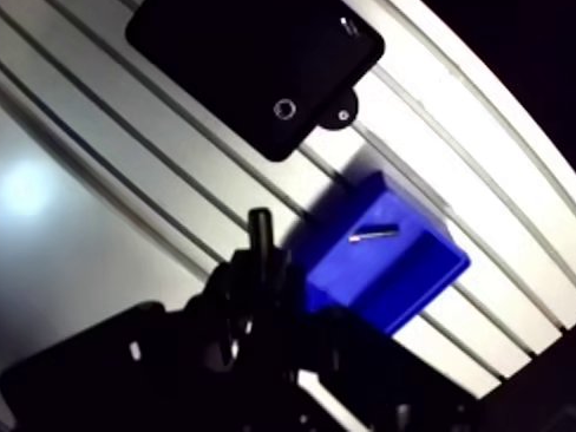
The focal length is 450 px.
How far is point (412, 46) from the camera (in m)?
0.38
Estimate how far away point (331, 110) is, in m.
0.39
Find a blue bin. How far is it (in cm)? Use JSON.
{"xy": [406, 266], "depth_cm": 45.4}
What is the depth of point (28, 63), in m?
0.38
